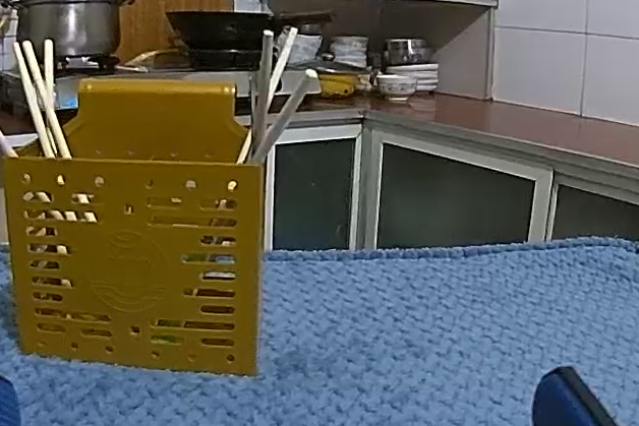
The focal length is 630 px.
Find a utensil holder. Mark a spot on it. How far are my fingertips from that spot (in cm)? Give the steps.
Where the fingertips would meet: pixel (276, 363), depth ≈ 12.9 cm
Utensil holder: pixel (137, 240), depth ≈ 34.9 cm
Ahead = object depth − fingertip depth = 34.9 − 12.9 = 22.0 cm
Right of the fingertips ≈ -7.7 cm
Down from the fingertips ≈ -0.8 cm
Total distance = √(ahead² + right² + down²) = √(22.0² + (-7.7)² + (-0.8)²) = 23.3 cm
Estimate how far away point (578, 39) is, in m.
1.603
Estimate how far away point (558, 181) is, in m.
1.109
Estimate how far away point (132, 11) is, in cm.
172.5
